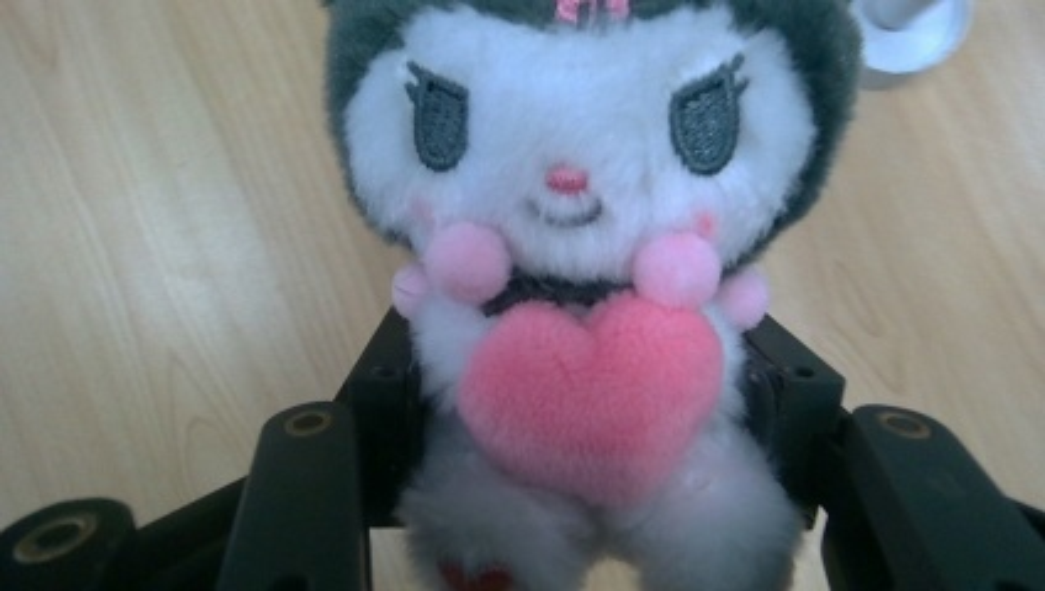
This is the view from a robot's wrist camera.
Question: What gripper opening do I need for the pink heart seen at (590, 392) (cm)? Leave out the unit.
Answer: 3.0

